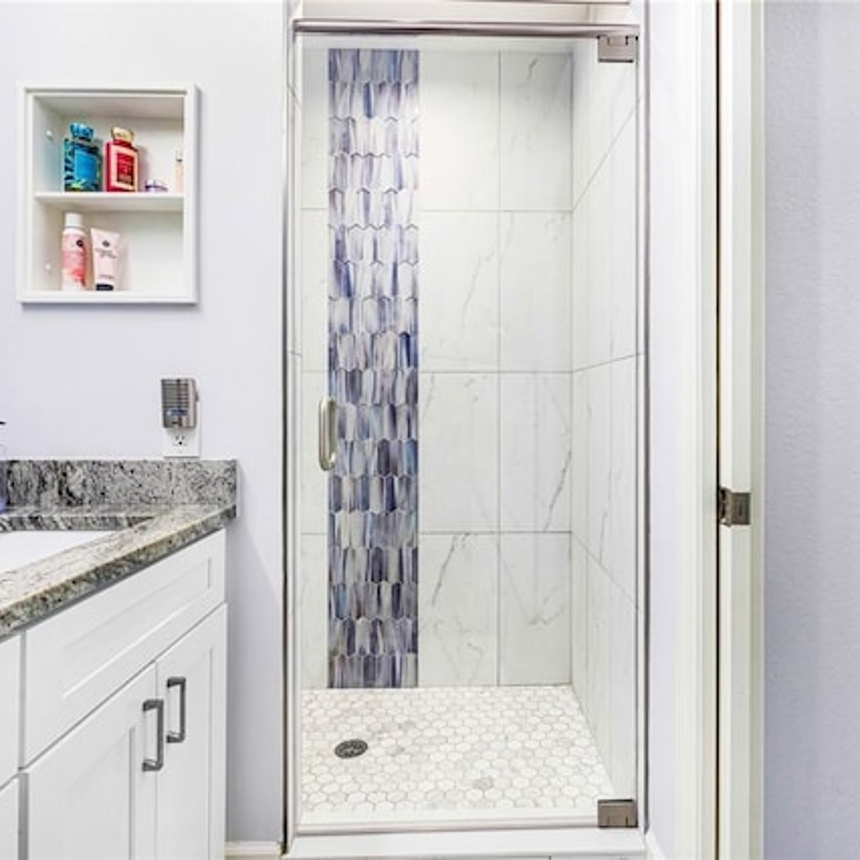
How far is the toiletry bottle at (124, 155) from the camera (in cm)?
147.6
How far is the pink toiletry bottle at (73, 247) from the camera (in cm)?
148.8
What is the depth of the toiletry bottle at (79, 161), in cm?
147.1
